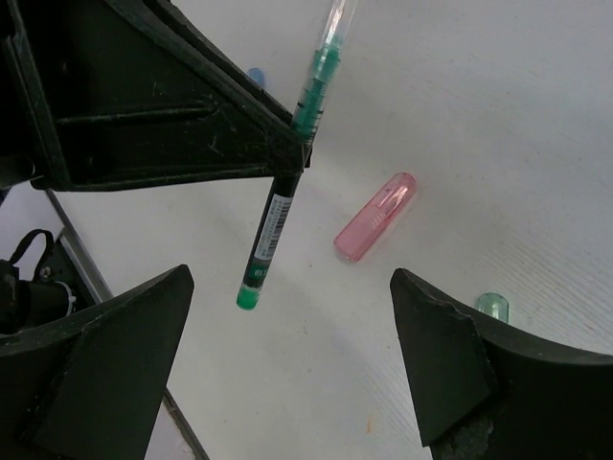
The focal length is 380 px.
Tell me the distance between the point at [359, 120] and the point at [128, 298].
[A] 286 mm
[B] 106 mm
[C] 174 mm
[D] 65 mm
A
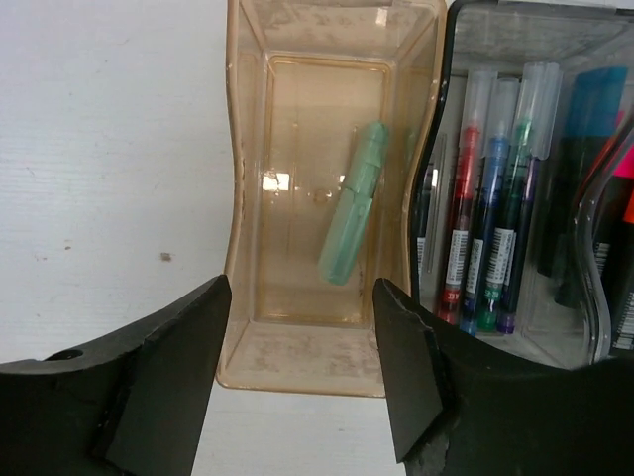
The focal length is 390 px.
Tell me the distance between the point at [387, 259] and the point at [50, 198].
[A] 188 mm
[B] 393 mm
A
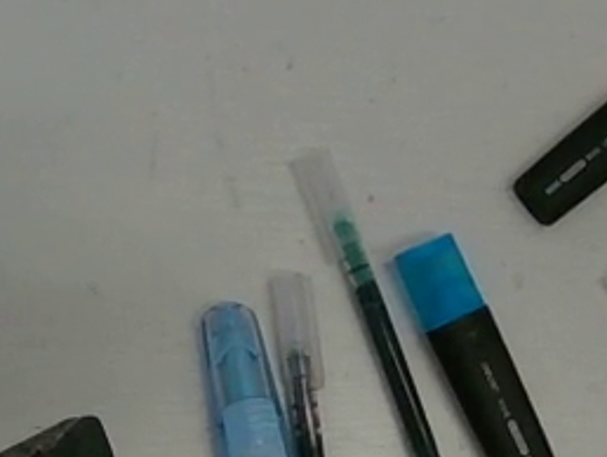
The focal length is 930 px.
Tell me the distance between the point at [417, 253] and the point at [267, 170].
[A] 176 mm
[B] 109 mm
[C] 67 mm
C
